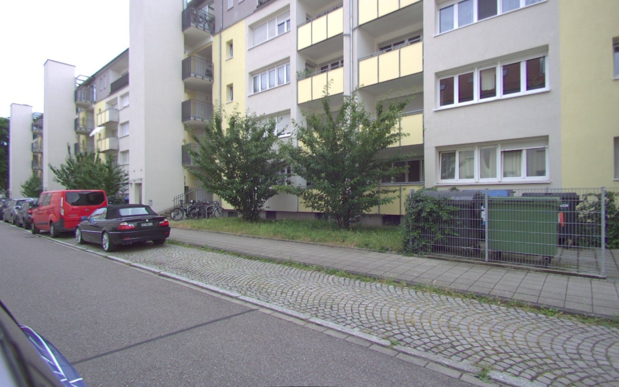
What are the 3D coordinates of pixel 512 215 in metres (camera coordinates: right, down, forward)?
(4.10, 0.45, 6.36)

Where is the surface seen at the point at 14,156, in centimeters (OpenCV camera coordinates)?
(-4621, -550, 5111)

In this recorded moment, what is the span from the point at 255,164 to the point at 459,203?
30.7ft

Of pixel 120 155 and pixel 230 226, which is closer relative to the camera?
pixel 230 226

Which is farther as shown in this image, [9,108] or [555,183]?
[9,108]

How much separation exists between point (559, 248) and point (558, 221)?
0.49 metres

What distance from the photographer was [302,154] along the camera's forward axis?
11393 millimetres

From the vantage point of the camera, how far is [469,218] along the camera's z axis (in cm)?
679

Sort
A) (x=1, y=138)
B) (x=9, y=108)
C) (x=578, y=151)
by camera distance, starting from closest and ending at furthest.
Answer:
(x=578, y=151) → (x=9, y=108) → (x=1, y=138)

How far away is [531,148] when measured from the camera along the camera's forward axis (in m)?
10.5

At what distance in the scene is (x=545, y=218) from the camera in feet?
19.7

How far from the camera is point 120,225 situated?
365 inches

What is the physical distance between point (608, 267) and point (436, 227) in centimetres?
300

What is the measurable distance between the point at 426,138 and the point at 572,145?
14.3ft

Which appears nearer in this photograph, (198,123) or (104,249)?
(104,249)

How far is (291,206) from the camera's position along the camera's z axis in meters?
17.0

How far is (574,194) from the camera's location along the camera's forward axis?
7701 millimetres

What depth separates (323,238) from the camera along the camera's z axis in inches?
375

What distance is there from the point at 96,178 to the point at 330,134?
25031 mm

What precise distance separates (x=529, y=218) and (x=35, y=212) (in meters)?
18.6

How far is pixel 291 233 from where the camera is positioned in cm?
1057

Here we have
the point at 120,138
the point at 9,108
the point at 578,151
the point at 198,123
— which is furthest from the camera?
the point at 9,108

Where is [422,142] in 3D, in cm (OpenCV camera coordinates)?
(460, -189, 1255)
